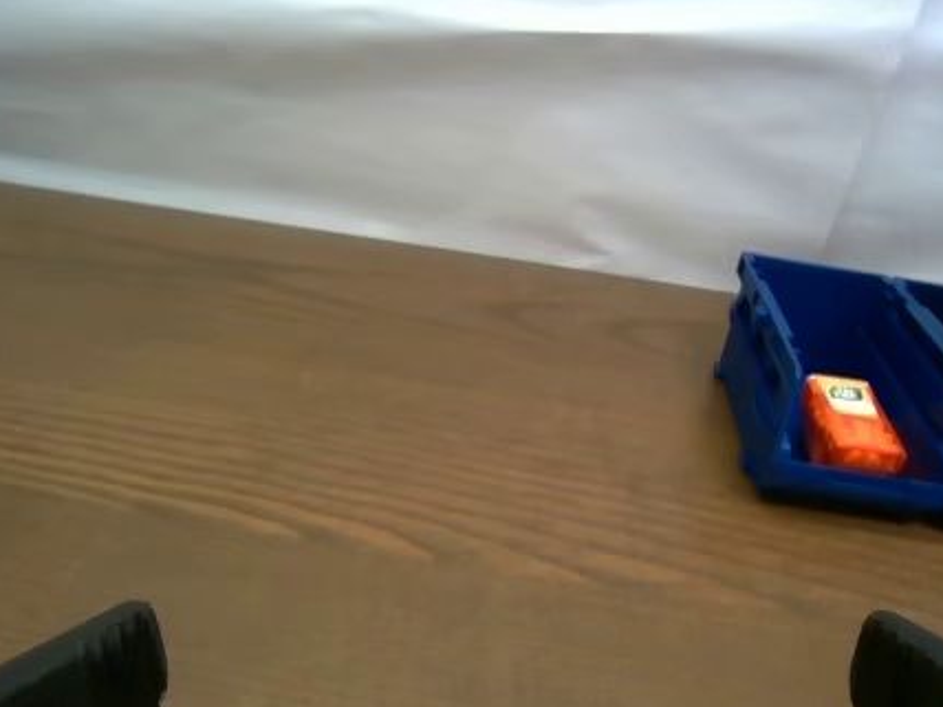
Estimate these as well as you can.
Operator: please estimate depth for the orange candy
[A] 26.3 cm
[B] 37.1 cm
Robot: B
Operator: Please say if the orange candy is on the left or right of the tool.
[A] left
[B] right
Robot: B
